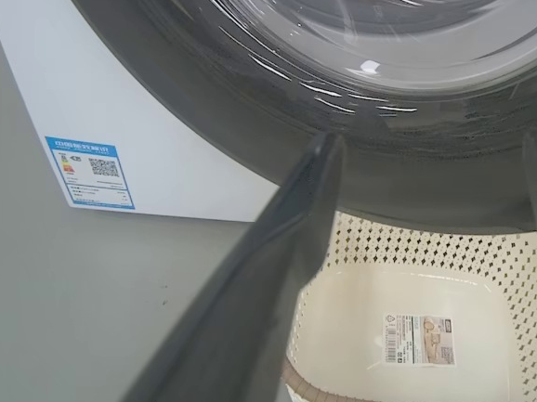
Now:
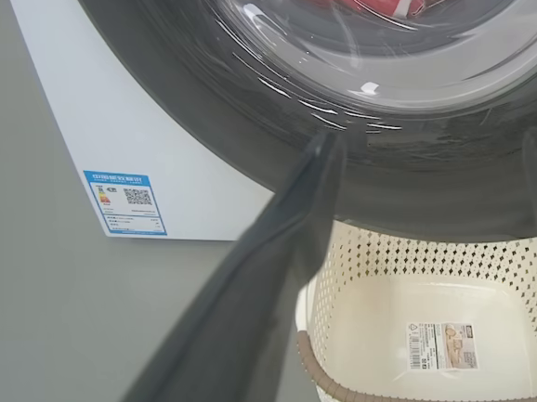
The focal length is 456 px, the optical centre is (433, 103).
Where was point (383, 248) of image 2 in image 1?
[364, 235]
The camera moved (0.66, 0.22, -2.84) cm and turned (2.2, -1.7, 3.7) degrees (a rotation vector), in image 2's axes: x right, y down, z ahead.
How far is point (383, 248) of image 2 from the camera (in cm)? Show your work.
Match in image 1: (364, 235)
Lens distortion: small
With the camera's turn undone = (364, 235) rotated by (-2.2, 1.7, -3.7) degrees = (386, 257)
Disparity in y = 257 − 248 = 9 px, too small to triangulate
Depth ≈ 58.8 cm
